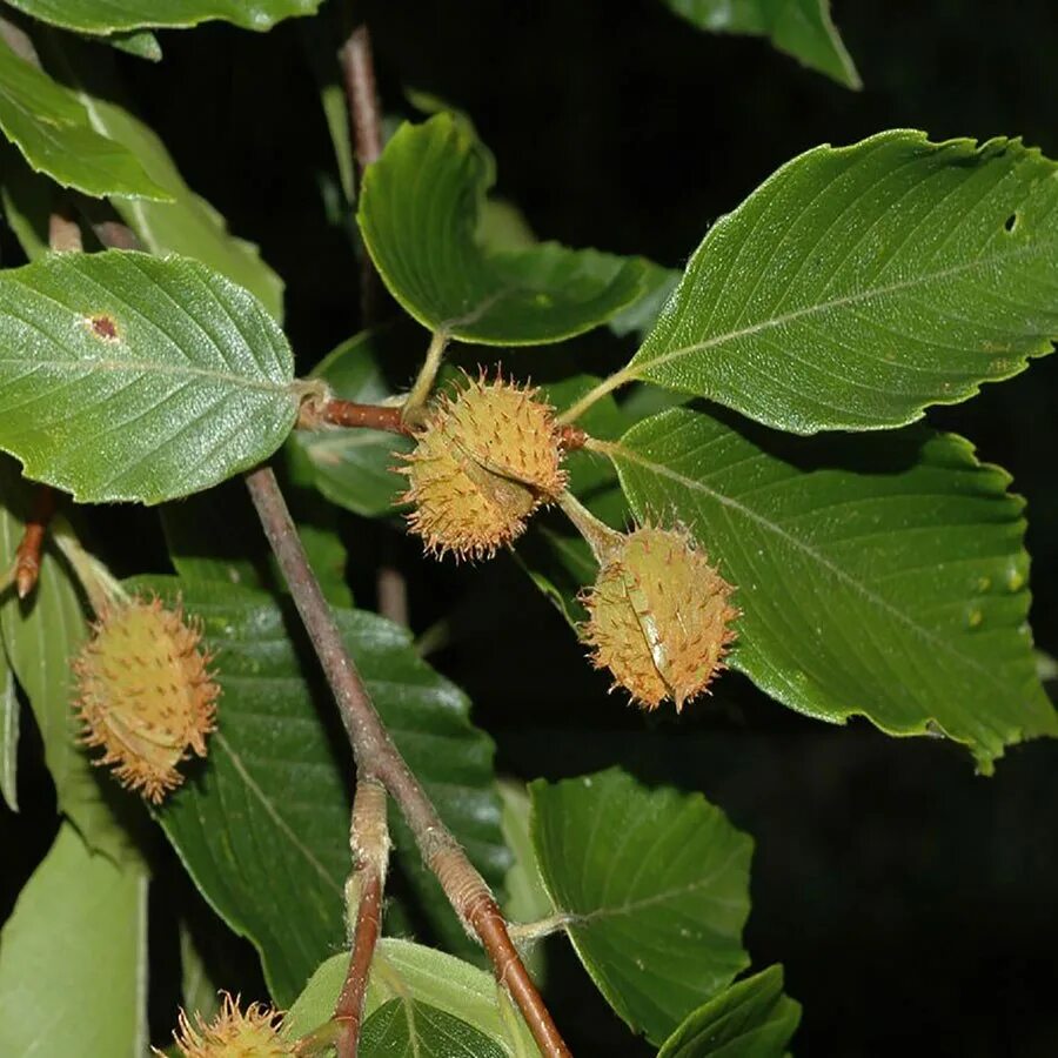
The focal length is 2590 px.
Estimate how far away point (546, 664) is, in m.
0.424
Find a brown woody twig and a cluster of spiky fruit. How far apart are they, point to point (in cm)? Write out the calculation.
Brown woody twig: pixel (350, 416), depth ≈ 30.0 cm
Cluster of spiky fruit: pixel (636, 573), depth ≈ 28.0 cm
Gap in the image plane ≈ 3.7 cm
Depth gap = 30.0 - 28.0 = 2.0 cm
Total distance = √(gap in the image plane² + depth gap²) = √(3.7² + 2.0²) = 4.2 cm
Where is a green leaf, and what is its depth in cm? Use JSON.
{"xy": [305, 776], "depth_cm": 33.6}
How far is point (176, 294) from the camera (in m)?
0.301
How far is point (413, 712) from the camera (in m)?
0.342
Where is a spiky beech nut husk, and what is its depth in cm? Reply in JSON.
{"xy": [146, 692], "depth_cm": 30.8}
